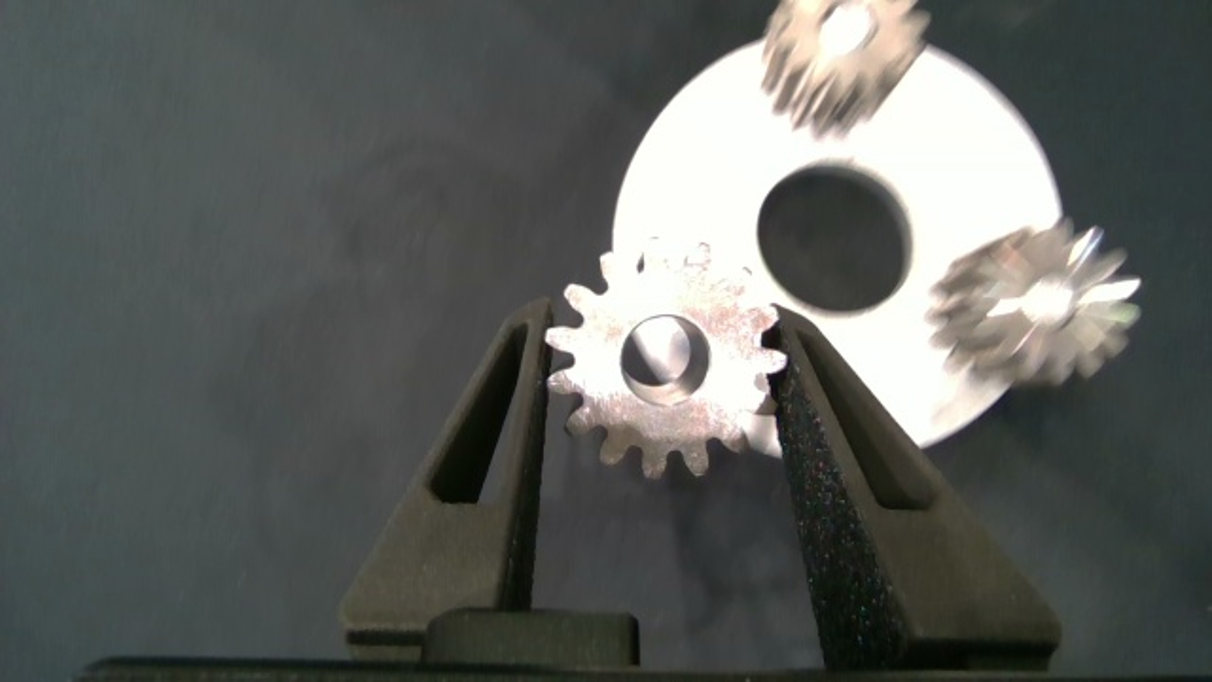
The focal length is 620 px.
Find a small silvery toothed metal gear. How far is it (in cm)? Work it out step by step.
Location: (1036, 313)
Edges: (1020, 232), (1056, 383)
Apparent size = sqrt((1056 - 1020)^2 + (383 - 232)^2) = 155 px
Physical size ≈ 4.1 cm
Distance = focal length * physical size / apparent size = 620 * 4.1 / 155 = 16.4 cm
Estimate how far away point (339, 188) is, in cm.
21.2
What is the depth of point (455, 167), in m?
0.210
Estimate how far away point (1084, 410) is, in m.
0.192
